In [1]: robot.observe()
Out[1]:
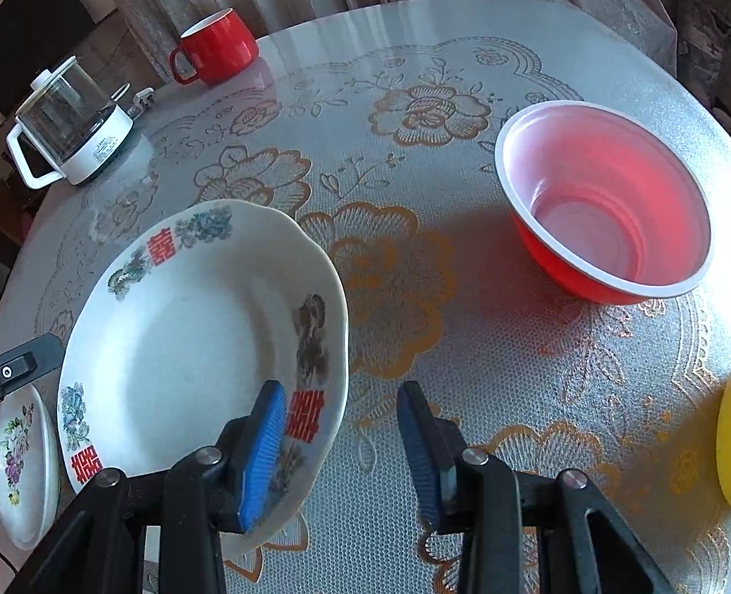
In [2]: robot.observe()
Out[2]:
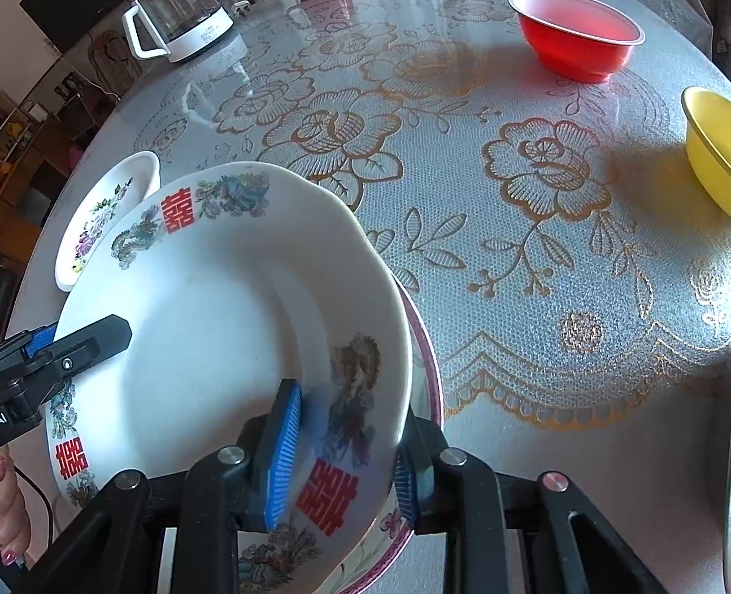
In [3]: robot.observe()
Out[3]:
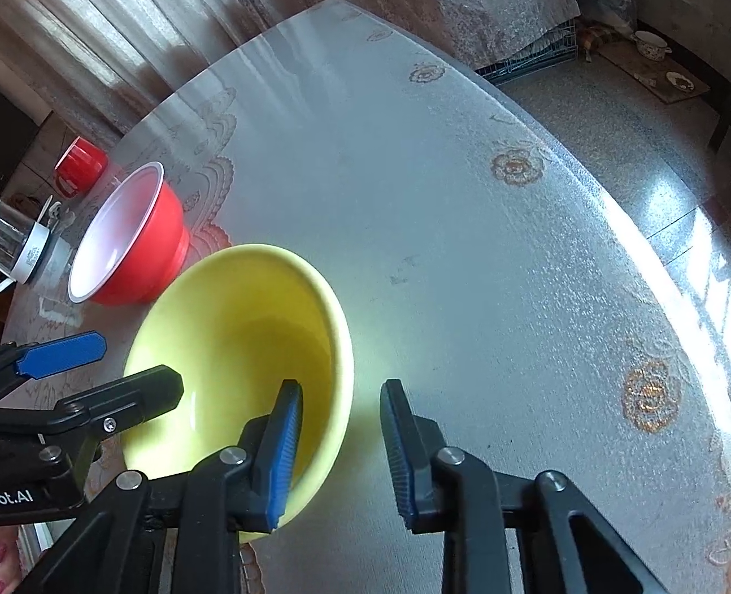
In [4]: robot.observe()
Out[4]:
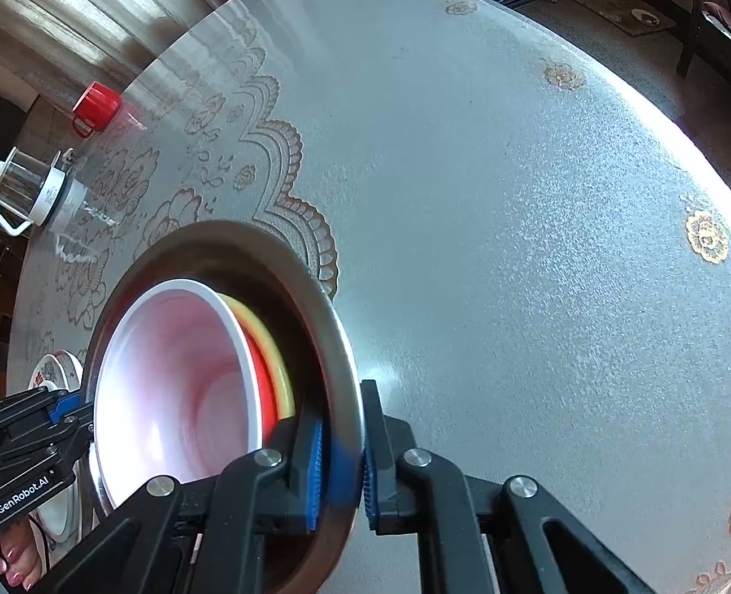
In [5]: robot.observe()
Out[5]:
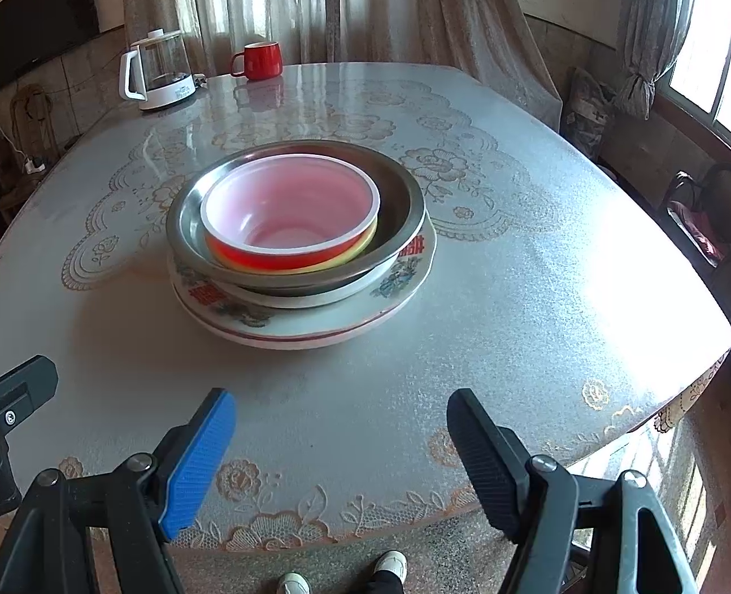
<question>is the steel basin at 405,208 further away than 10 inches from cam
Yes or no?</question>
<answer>No</answer>
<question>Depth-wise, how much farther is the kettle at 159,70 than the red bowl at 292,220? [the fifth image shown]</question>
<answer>Roughly 10.2 inches</answer>
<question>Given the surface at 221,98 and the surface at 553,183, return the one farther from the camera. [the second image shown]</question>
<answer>The surface at 221,98</answer>
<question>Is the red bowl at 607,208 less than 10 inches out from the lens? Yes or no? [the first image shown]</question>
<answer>Yes</answer>
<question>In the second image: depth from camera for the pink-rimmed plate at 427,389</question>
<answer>Roughly 4.6 inches</answer>
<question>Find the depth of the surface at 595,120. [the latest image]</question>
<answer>Roughly 75.5 inches</answer>
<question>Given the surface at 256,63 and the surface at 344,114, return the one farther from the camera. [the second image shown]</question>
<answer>The surface at 256,63</answer>
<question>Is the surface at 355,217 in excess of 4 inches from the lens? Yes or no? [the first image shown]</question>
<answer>Yes</answer>
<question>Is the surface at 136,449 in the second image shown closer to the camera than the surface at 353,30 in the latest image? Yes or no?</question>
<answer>Yes</answer>
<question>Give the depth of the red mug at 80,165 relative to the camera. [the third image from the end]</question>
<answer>Roughly 16.8 inches</answer>
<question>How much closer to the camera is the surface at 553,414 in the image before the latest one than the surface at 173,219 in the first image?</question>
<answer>3.1 inches</answer>
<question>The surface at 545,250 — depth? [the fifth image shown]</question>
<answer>Roughly 11.9 inches</answer>
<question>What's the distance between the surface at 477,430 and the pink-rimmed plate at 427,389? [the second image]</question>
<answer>Roughly 1.5 inches</answer>
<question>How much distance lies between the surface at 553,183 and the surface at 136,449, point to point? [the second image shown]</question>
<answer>Roughly 10.6 inches</answer>
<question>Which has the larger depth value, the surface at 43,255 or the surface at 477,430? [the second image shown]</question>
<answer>The surface at 43,255</answer>
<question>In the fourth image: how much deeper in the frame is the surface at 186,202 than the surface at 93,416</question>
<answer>Roughly 4.6 inches</answer>
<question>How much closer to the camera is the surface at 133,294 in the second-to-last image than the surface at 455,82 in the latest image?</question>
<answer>21.0 inches</answer>
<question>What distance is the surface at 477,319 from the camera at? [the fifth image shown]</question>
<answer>Roughly 9.5 inches</answer>
